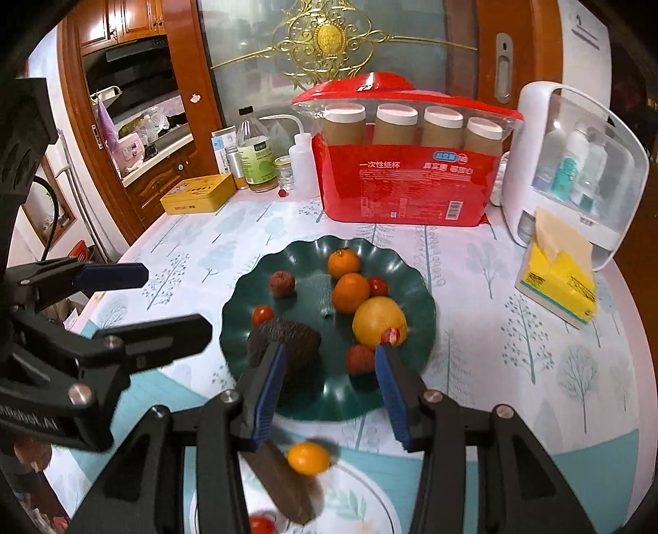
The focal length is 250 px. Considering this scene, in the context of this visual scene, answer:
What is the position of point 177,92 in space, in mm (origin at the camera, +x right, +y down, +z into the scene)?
(-1340, -1667, 1412)

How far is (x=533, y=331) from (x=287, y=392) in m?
0.308

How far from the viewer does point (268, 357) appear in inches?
4.22

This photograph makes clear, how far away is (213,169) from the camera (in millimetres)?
614

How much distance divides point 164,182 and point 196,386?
1430mm

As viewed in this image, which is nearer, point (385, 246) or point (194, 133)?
point (385, 246)

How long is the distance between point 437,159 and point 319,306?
252 mm

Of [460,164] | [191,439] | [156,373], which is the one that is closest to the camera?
[191,439]

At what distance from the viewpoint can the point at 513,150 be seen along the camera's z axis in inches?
11.70

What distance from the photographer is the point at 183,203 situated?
495mm

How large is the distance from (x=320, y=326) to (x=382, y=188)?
0.704ft

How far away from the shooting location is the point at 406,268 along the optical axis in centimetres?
30.3

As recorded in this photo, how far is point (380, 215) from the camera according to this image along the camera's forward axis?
1.273ft

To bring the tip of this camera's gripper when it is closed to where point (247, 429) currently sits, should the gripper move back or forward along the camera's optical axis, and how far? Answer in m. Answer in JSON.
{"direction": "back", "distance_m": 0.061}

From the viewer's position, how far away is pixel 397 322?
0.227 meters

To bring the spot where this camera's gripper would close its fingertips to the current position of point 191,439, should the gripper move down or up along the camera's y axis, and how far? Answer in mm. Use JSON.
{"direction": "down", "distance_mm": 17}

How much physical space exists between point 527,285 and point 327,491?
34.5cm

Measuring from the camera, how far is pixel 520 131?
0.253m

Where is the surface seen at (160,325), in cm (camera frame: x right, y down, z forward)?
(-6.4, 1.6, 7.9)

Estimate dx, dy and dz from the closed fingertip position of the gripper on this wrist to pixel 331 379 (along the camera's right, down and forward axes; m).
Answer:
(0.000, 0.060, 0.110)

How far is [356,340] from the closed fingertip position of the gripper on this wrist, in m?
0.139

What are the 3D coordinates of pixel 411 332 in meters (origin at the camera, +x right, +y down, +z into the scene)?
(0.086, 0.053, 0.252)

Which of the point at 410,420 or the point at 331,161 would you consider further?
the point at 331,161

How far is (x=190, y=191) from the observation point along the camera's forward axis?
492mm

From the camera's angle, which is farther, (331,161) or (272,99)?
(272,99)

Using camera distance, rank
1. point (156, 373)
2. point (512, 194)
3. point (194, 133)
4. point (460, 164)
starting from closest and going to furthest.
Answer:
point (156, 373), point (460, 164), point (512, 194), point (194, 133)

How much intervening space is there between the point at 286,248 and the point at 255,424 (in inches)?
11.46
